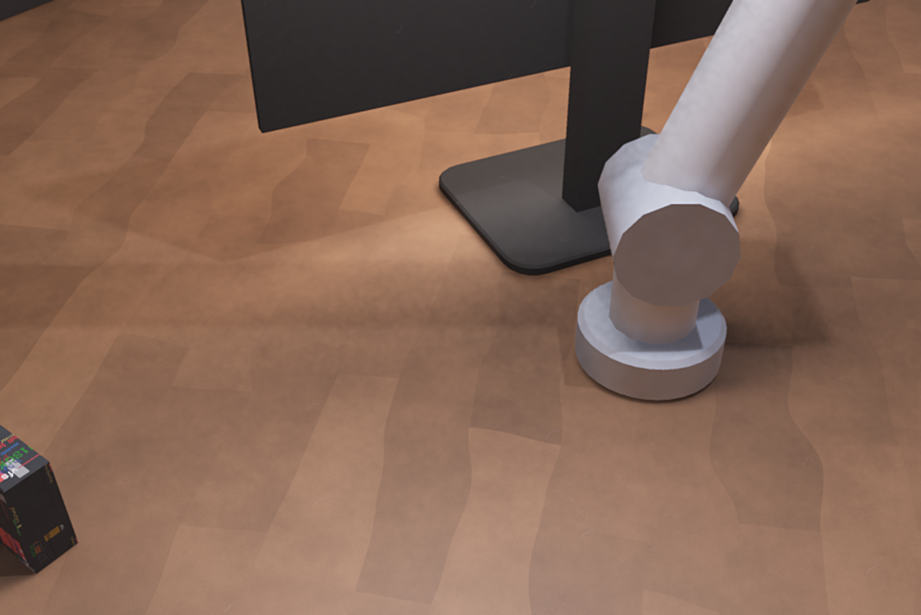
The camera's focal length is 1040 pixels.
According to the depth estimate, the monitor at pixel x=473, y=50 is 758 millimeters from the camera.
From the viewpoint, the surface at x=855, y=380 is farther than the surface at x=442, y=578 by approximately 128 millimeters.
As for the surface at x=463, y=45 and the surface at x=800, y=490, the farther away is the surface at x=463, y=45.
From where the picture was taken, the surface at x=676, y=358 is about 675 millimeters away.
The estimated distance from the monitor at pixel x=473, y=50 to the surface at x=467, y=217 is 153 millimeters.
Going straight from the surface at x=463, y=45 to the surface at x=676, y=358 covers 274 millimeters.
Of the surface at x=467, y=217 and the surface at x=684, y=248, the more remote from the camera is the surface at x=467, y=217.
